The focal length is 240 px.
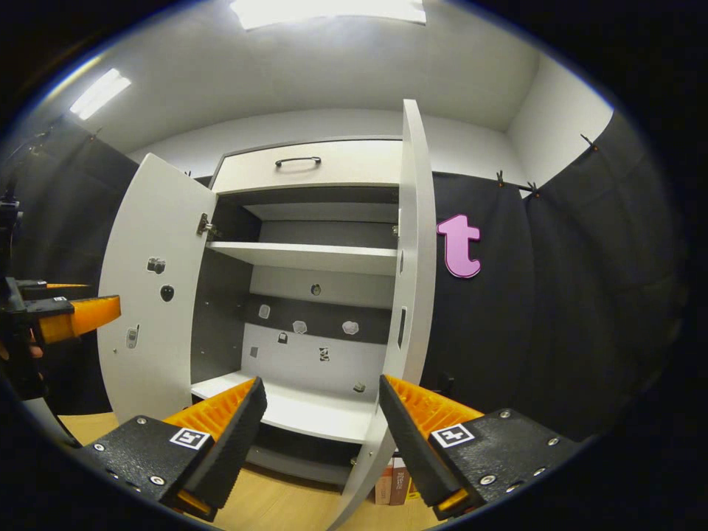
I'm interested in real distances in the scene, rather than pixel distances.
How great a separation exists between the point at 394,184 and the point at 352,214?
21.4cm

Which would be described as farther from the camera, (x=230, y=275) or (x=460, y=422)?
(x=230, y=275)

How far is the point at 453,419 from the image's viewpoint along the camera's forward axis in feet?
0.269

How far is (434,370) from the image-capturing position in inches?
29.16

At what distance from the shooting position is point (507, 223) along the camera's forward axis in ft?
2.789

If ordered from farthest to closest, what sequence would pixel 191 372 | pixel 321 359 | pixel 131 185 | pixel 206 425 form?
1. pixel 321 359
2. pixel 191 372
3. pixel 131 185
4. pixel 206 425

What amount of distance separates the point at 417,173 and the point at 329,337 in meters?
0.622

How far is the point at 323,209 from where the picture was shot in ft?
2.124

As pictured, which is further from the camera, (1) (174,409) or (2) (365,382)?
(2) (365,382)

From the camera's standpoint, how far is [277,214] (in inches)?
28.07

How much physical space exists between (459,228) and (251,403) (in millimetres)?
939

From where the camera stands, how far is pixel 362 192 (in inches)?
20.39

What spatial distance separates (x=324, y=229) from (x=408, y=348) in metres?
0.628

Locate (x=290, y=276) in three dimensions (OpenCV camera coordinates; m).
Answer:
(-0.206, 0.042, 0.744)

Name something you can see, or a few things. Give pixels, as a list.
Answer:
- small box [397, 480]

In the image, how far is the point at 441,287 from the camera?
2.705 ft

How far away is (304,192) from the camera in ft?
1.751

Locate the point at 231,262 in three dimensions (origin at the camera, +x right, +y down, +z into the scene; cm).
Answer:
(-36.6, -1.3, 64.0)
